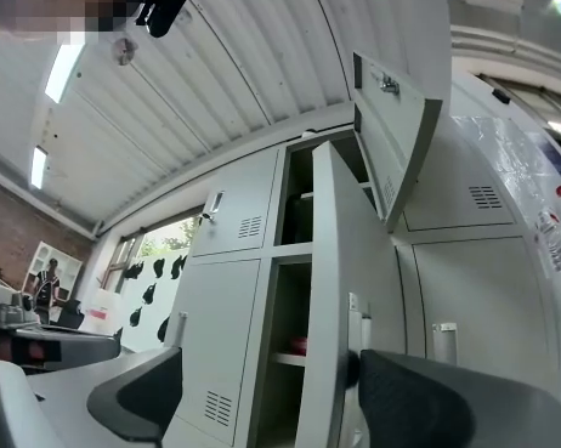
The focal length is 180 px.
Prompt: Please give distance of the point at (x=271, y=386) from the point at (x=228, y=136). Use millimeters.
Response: Approximately 1981 millimeters.

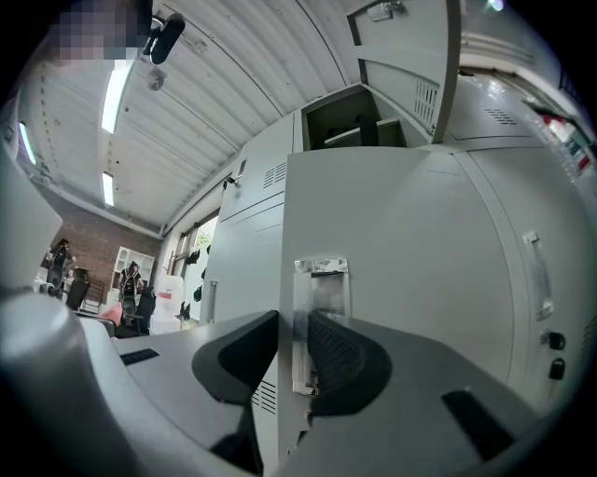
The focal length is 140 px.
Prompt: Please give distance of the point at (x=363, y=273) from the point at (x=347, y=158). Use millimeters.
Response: Approximately 129 millimeters.

